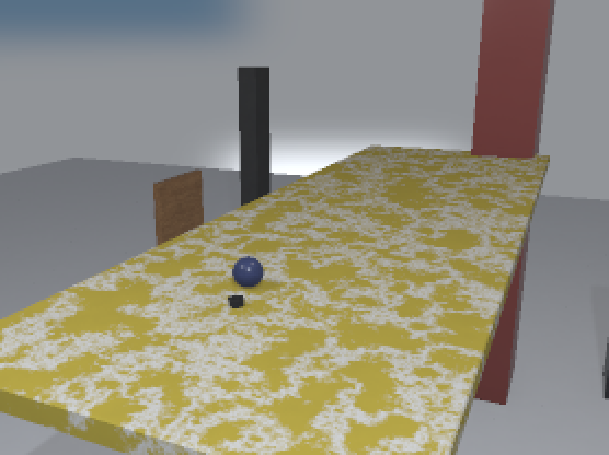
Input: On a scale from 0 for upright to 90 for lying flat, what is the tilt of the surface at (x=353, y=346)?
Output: about 90°
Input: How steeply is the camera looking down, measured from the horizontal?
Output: about 16°
